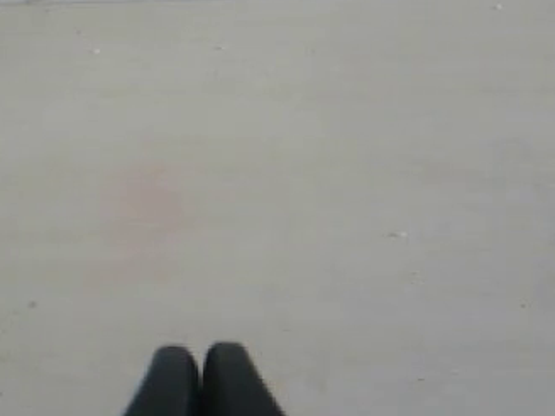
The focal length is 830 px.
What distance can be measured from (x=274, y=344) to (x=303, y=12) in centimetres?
33.9

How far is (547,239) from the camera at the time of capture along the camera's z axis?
0.416m

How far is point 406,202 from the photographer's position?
442 mm

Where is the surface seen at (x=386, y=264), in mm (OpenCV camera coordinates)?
(51, 27, 404)

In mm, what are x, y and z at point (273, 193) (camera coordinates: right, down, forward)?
(-2, -8, 451)

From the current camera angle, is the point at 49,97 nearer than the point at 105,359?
No

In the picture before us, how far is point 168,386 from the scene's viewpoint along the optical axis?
101 millimetres

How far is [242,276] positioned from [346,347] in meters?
0.064

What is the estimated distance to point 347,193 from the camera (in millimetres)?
449

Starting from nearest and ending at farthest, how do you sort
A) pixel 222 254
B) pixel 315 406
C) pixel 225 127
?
pixel 315 406
pixel 222 254
pixel 225 127

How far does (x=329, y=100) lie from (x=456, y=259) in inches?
6.34

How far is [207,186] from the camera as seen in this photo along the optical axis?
0.458 m

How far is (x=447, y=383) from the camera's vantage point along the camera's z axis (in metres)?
0.347

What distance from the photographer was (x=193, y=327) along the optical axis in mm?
374

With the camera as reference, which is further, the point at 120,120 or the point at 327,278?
the point at 120,120

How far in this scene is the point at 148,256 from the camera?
1.357ft

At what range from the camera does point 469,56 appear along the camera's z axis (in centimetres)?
56.4

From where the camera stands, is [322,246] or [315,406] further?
[322,246]

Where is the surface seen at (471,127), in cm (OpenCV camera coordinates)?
(11.2, -4.7, 49.7)

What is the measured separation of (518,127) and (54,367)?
11.59 inches

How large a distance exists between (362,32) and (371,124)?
0.124 m

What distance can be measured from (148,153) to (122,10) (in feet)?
0.679

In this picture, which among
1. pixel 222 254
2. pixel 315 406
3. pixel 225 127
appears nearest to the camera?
pixel 315 406
